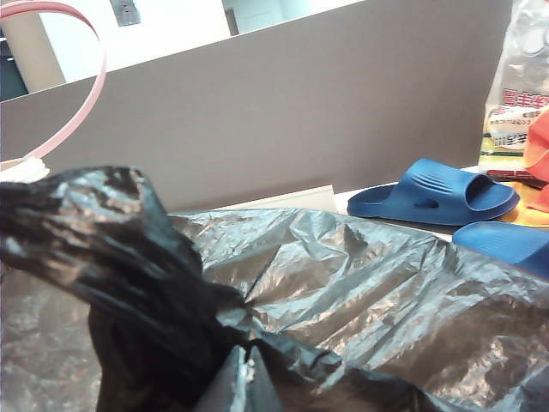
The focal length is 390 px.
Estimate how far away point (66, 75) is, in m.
1.92
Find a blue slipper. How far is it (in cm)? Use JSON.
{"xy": [437, 193], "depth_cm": 55.2}
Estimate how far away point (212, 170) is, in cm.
77.2
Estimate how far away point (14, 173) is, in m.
0.28
